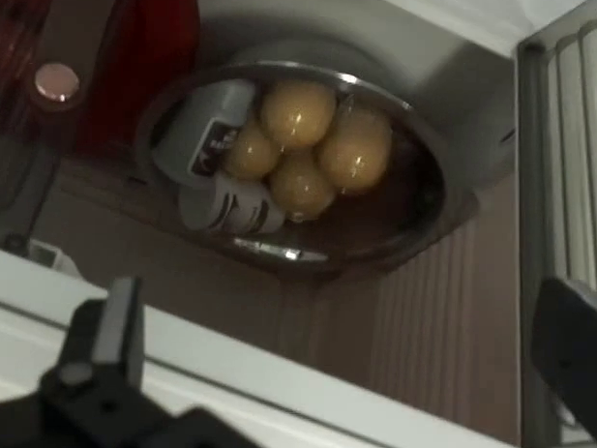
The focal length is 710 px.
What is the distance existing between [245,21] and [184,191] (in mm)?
112

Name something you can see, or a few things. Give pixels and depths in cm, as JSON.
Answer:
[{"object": "bowl", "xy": [404, 217], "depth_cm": 48.7}]

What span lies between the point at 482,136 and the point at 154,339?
28.3 cm

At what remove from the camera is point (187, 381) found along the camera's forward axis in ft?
0.716

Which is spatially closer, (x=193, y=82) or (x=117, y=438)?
(x=117, y=438)

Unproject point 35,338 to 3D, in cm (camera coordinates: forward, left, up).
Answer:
(19.6, 7.5, -3.3)

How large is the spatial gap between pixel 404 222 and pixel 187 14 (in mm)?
201

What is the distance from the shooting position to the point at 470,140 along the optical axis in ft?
1.459

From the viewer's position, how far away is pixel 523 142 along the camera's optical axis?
0.345 metres

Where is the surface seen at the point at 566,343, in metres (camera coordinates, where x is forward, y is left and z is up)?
(0.158, -0.055, -0.025)

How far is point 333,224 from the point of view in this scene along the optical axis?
0.504 meters

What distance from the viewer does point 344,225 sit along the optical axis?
503 millimetres

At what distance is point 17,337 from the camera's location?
19.4 centimetres

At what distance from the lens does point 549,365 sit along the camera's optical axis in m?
0.164

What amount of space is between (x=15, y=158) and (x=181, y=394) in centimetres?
9.3

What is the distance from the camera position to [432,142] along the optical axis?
414 mm

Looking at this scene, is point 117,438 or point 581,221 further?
point 581,221
